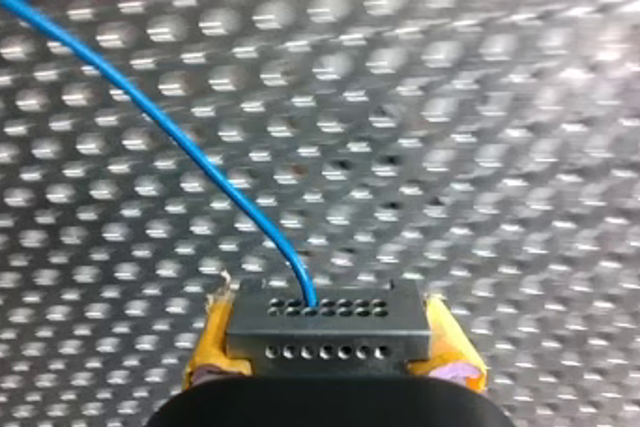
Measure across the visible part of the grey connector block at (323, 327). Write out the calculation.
Actual size ≈ 4.1 cm
Endpoints: (229, 327), (427, 327)
Apparent size = 427 − 229 = 198 px
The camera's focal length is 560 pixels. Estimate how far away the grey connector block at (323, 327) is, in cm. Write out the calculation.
Depth = focal length × actual size / apparent size = 560 × 4.1 / 198 = 11.6 cm
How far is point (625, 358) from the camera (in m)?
0.256
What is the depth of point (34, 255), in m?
0.259
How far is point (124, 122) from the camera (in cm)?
22.8
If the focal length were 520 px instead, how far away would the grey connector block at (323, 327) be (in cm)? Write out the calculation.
Depth = focal length × actual size / apparent size = 520 × 4.1 / 198 = 10.8 cm
